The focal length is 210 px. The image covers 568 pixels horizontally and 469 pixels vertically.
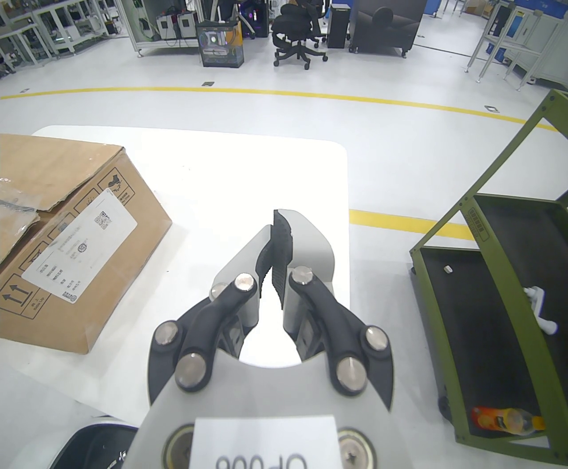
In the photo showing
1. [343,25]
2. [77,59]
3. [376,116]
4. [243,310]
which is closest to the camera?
[243,310]

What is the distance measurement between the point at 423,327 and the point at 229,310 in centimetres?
105.1

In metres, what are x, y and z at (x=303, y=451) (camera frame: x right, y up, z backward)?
(0.007, -0.053, -0.047)

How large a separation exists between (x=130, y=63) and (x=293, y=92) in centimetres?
243.4

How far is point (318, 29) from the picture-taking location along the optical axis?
90.03 inches

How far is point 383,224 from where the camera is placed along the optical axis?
114.0 cm

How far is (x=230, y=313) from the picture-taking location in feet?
0.26

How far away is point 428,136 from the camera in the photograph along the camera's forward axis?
164.2 centimetres

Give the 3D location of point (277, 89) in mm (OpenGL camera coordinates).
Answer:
(21, 1384, -2136)

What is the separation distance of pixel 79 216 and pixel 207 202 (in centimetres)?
21.8

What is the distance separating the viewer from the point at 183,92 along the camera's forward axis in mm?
2163

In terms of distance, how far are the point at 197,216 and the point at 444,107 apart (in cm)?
262.2

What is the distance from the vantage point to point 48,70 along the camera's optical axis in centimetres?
288.9

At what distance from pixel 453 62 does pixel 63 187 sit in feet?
14.19

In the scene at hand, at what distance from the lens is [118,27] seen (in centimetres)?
400.0

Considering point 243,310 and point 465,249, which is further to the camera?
point 465,249

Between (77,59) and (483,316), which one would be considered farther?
(77,59)

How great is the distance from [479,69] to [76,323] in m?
4.49

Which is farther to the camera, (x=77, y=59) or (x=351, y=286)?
(x=77, y=59)

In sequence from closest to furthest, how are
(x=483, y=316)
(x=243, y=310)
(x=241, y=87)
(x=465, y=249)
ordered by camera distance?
(x=243, y=310), (x=483, y=316), (x=465, y=249), (x=241, y=87)

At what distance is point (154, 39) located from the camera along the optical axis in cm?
283.2

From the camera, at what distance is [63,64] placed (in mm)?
2983

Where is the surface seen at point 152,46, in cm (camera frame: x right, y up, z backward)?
(-171.5, 252.3, -283.5)
